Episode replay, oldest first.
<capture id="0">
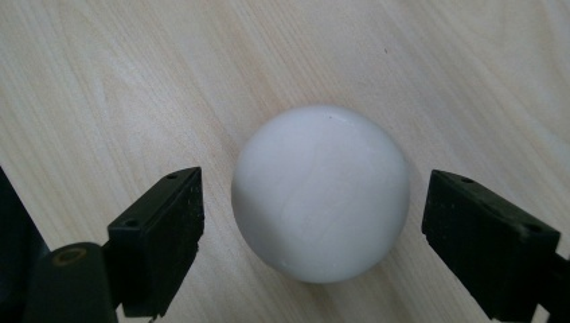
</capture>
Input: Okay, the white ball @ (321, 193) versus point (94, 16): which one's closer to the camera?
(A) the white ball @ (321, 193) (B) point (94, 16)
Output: A
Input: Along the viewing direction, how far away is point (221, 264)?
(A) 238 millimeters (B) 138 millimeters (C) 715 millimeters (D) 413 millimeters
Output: B
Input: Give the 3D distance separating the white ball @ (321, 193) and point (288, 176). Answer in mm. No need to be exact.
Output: 13 millimeters
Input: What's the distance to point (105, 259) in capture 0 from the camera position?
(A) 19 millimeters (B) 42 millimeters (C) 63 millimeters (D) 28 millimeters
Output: C
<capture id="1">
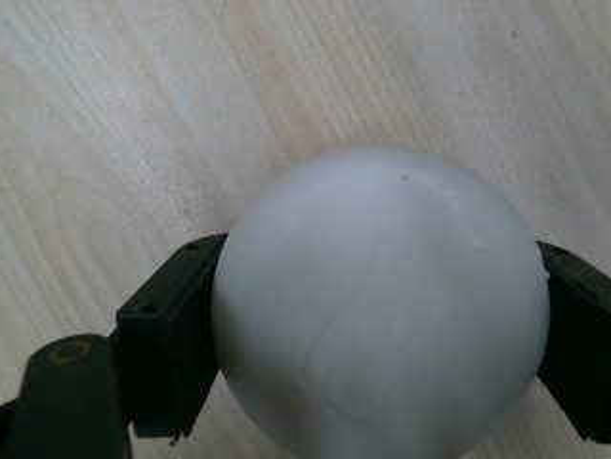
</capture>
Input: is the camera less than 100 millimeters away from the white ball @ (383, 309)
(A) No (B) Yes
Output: B
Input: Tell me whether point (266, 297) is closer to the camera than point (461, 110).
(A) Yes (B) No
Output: A
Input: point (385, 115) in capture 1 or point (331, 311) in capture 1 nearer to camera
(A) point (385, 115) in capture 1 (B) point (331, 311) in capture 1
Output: B
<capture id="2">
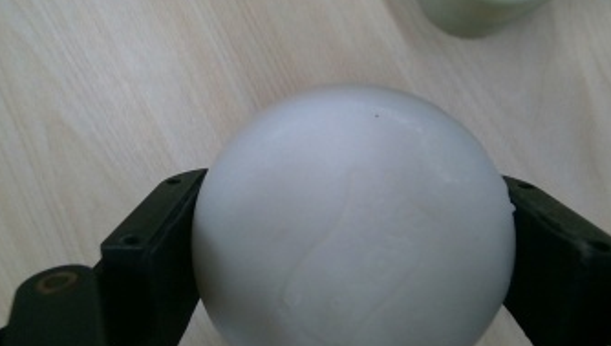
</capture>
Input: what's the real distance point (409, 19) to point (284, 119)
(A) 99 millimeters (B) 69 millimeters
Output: A
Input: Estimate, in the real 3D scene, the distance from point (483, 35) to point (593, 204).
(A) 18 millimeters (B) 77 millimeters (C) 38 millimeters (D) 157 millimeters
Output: B
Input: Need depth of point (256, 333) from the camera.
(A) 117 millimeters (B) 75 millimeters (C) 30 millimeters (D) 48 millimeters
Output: B
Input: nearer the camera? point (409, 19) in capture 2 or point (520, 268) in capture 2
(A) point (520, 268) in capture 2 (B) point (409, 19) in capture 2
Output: A
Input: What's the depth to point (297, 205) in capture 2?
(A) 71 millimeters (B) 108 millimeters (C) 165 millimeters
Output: A
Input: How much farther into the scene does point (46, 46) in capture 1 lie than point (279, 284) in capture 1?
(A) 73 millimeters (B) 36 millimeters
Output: B
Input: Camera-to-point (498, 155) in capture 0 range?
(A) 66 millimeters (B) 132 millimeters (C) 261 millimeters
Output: B
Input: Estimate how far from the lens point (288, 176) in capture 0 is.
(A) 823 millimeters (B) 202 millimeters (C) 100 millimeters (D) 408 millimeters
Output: C
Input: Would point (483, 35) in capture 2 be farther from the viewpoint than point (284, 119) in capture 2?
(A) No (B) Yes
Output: B
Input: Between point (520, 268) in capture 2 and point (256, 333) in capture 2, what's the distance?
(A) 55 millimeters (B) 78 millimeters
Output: A
